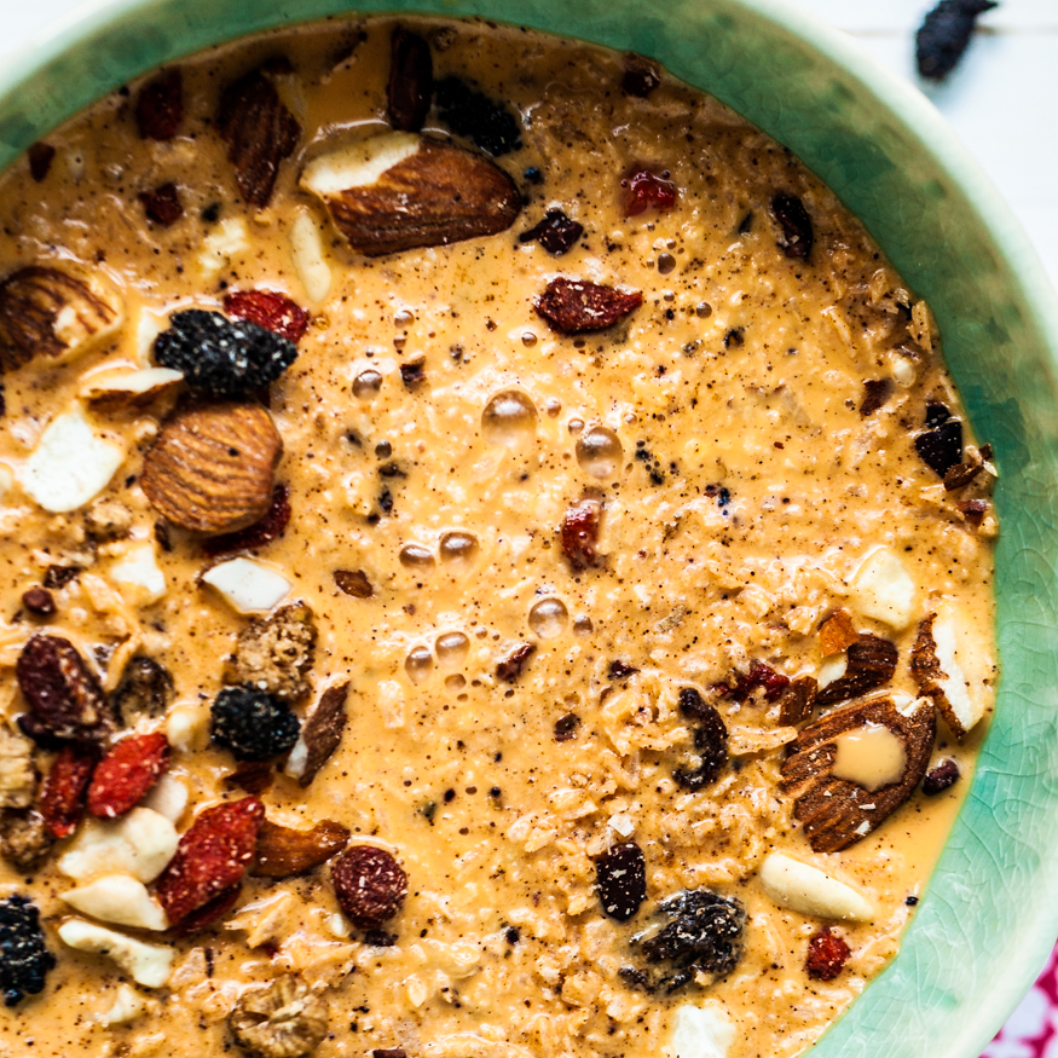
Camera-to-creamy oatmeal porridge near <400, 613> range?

266mm.

